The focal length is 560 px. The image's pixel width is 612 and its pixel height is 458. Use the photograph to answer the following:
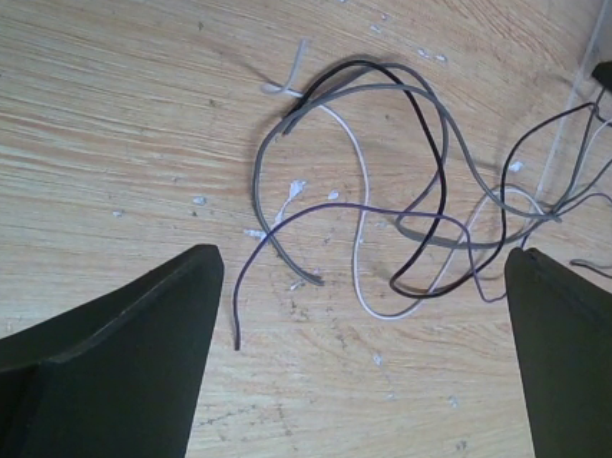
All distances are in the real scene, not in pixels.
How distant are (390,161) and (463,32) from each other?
98 mm

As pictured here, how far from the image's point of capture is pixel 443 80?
1.090 ft

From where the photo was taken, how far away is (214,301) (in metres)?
0.15

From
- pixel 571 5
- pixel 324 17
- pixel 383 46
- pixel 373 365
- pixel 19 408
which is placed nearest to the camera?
pixel 19 408

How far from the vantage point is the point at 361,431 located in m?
0.34

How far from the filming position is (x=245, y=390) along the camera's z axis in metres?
0.29

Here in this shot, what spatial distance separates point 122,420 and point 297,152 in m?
0.20

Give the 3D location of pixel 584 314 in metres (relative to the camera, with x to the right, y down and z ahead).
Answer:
(0.047, 0.015, 0.092)

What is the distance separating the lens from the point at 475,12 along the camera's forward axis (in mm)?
337

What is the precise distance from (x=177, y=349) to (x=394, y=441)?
0.914 ft

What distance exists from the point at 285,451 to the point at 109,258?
14.7cm

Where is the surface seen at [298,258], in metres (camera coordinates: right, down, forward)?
(-0.003, 0.015, 0.295)

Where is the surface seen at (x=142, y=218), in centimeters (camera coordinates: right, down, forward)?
(-6.9, -0.5, 24.8)

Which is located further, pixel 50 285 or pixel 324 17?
pixel 324 17

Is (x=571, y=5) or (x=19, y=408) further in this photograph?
(x=571, y=5)

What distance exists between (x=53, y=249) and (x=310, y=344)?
13.9cm

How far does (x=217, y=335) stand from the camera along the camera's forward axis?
0.28 metres

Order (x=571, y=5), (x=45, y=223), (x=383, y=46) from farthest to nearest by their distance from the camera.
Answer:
(x=571, y=5) > (x=383, y=46) > (x=45, y=223)

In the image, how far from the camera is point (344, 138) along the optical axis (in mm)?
299

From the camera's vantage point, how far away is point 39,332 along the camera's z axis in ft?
0.31

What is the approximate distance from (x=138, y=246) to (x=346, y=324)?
0.420ft

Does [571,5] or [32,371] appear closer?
[32,371]

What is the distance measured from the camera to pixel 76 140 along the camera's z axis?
0.747 ft
